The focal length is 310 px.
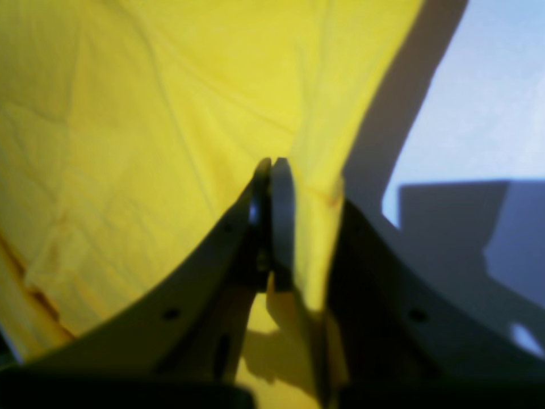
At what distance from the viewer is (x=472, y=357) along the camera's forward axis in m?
0.05

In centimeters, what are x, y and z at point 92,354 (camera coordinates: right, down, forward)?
(-2.8, 2.4, 5.1)

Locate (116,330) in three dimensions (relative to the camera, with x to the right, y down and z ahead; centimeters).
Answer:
(-2.7, 2.2, 5.5)

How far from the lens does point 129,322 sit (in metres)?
0.06

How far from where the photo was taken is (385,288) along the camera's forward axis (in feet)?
0.21

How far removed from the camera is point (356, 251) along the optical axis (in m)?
0.08

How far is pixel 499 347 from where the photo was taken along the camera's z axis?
0.160 feet

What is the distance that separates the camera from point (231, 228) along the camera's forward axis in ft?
0.28

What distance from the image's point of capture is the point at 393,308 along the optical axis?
59mm

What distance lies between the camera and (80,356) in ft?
0.17

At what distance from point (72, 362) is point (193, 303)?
0.066 ft

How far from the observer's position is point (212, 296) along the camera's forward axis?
6.4 cm

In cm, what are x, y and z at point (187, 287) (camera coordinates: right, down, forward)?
(-1.8, 1.7, 6.6)
